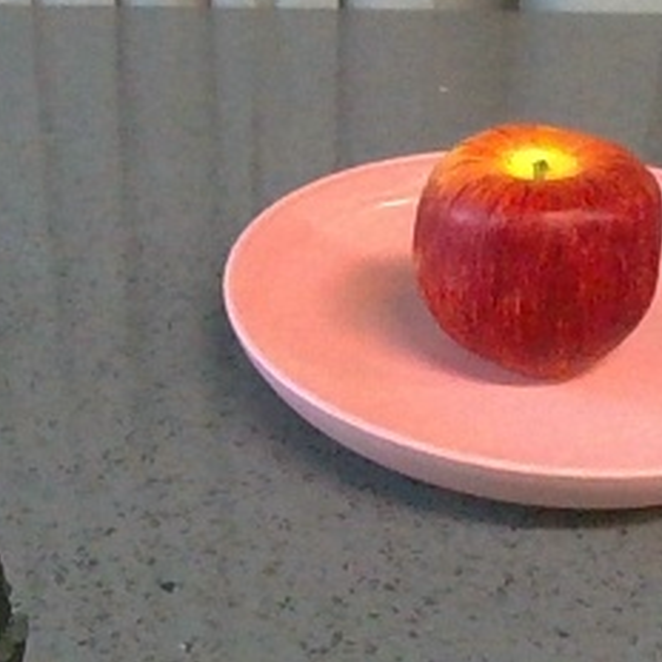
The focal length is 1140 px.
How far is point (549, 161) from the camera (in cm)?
32.2
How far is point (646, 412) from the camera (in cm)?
32.5
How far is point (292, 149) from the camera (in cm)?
51.2
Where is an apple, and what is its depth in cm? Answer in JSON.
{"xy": [540, 221], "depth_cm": 29.9}
